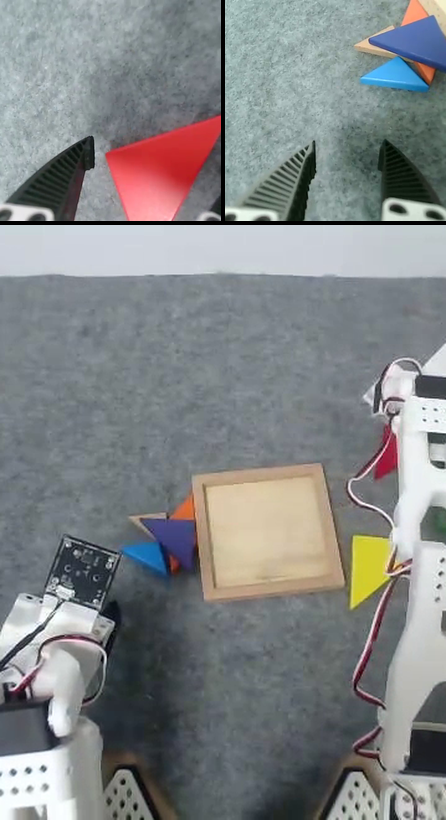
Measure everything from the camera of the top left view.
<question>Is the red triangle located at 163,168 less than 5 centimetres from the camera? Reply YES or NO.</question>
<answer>NO.</answer>
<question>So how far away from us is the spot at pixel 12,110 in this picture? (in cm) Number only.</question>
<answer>15.3</answer>
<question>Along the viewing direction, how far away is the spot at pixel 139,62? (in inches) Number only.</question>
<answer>4.7</answer>
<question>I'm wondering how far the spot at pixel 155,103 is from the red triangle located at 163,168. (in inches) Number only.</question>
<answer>1.4</answer>
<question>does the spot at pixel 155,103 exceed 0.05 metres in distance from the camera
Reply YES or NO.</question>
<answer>YES.</answer>
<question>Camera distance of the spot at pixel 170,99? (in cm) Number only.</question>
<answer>11.7</answer>
